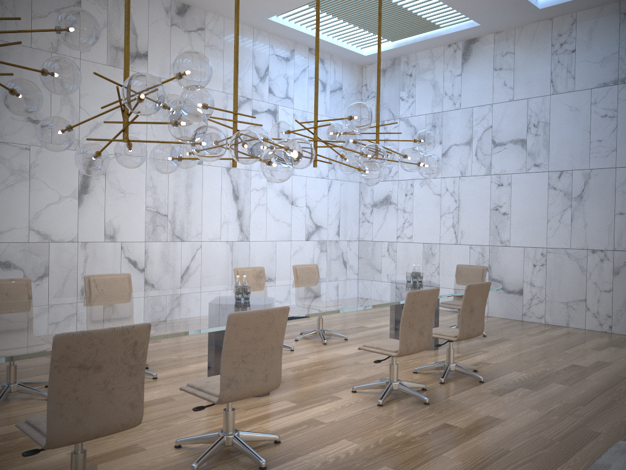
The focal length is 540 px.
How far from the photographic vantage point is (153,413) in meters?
4.34

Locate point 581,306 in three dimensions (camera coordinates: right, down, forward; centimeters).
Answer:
(422, 112, 852)

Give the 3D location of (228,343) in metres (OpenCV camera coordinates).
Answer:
(-0.51, 0.65, 3.27)

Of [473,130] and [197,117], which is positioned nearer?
[197,117]

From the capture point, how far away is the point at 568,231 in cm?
865

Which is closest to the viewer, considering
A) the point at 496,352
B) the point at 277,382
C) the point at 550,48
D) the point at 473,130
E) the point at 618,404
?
the point at 277,382

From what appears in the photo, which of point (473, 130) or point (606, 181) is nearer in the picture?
point (606, 181)

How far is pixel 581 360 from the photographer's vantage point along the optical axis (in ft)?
21.1

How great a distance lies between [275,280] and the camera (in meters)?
10.0

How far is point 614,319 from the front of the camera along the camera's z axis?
8.19 m

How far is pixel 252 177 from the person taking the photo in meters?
9.59

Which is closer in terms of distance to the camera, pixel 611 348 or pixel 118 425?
pixel 118 425

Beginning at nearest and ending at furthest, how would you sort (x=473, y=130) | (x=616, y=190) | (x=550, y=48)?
(x=616, y=190), (x=550, y=48), (x=473, y=130)

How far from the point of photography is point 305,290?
18.9 feet

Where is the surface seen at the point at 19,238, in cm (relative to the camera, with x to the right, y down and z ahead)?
(-374, 4, 691)

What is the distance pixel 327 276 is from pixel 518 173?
412 centimetres

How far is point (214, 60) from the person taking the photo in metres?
8.95

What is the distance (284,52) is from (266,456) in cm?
809

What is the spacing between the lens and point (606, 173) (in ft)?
27.1

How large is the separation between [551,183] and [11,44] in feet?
25.9

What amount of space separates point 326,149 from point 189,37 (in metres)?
3.50

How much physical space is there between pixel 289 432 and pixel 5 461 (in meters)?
1.86

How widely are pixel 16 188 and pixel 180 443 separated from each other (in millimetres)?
4738
